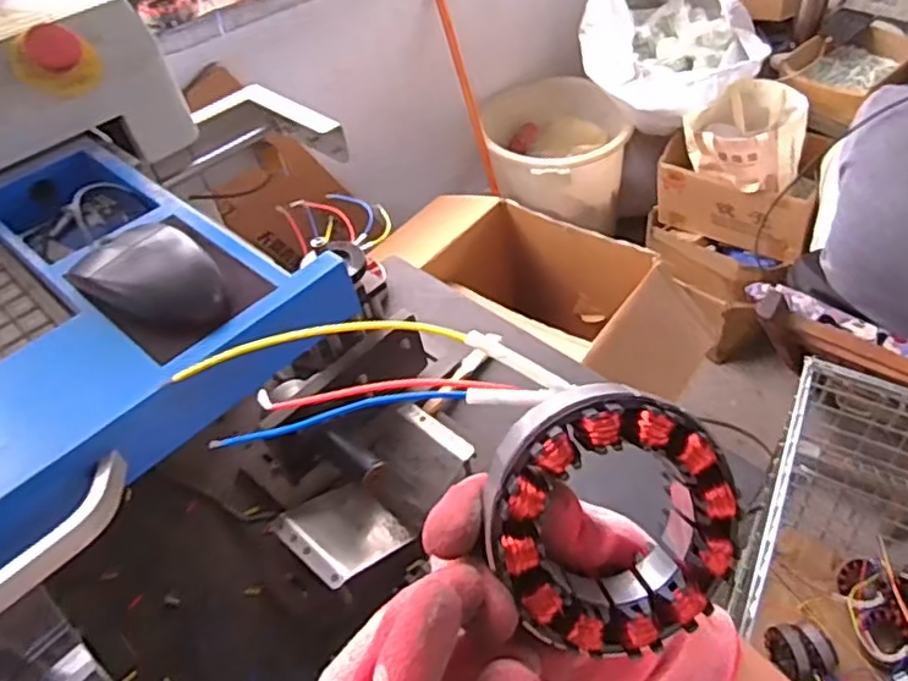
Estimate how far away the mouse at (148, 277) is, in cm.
44.3
